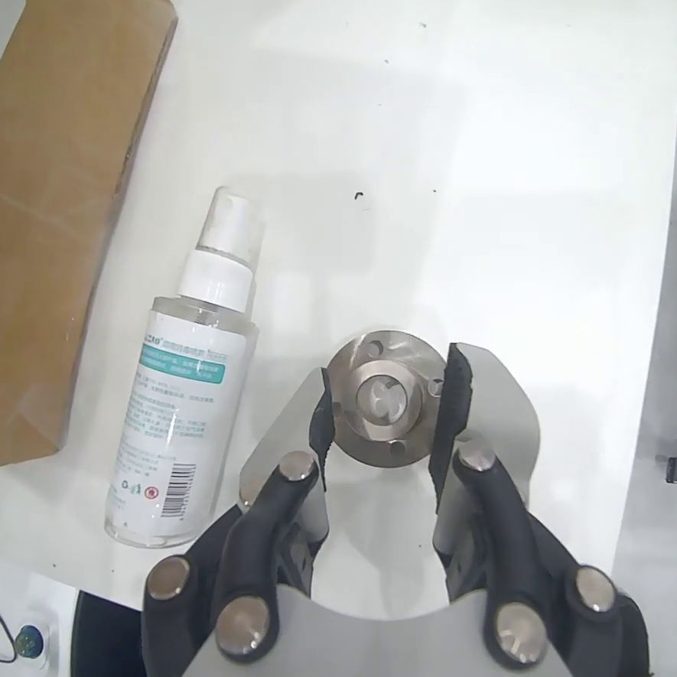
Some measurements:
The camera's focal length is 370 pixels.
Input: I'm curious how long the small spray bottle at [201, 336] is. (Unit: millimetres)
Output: 140
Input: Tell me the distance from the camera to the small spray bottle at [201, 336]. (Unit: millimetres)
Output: 135
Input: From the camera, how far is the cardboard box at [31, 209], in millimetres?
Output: 131
